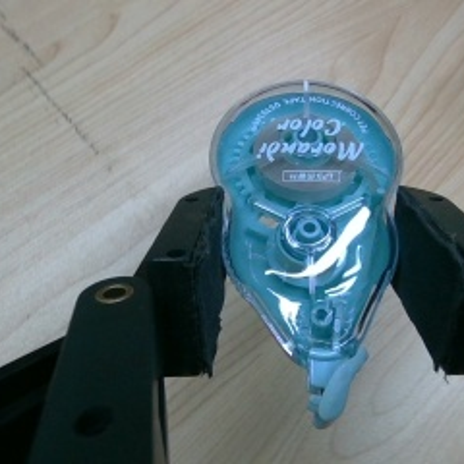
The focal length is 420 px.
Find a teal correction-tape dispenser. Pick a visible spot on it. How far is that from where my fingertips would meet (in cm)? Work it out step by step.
Where the fingertips would meet: pixel (317, 239), depth: about 11.2 cm
Teal correction-tape dispenser: pixel (306, 161), depth: about 9.5 cm
Forward = object depth - fingertip depth = 9.5 - 11.2 = -1.7 cm
Right of the fingertips: about -0.4 cm
Down from the fingertips: about -1.8 cm
Total distance = sqrt(forward^2 + right^2 + down^2) = sqrt((-1.7)^2 + (-0.4)^2 + (-1.8)^2) = 2.5 cm
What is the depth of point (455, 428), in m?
0.157
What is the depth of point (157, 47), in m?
0.214
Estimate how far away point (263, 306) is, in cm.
9.0
